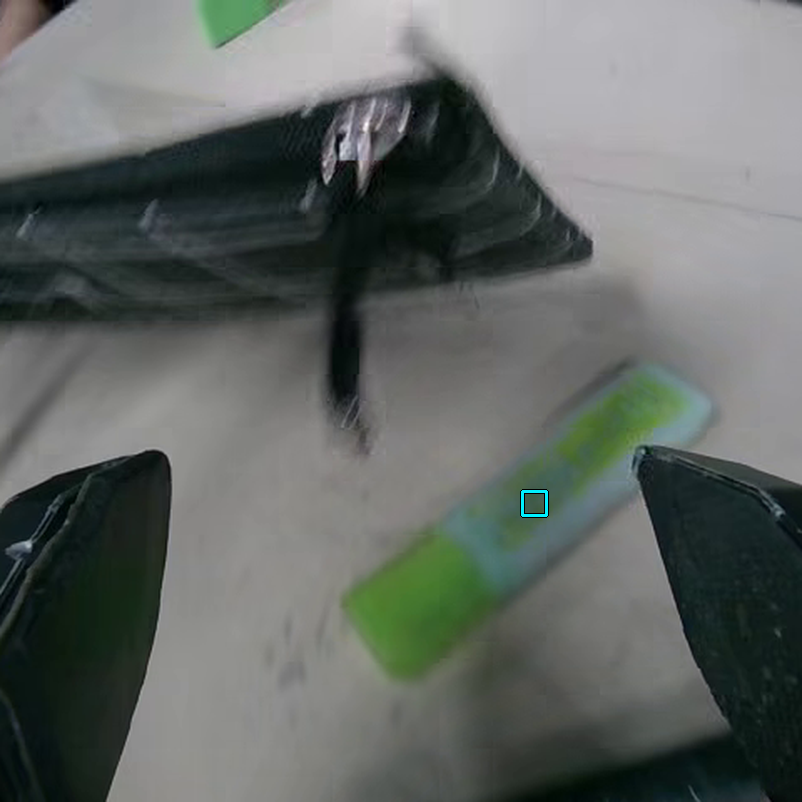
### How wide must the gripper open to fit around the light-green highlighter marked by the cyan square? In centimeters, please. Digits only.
2.5

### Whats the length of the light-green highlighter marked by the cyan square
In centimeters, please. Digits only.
11.0

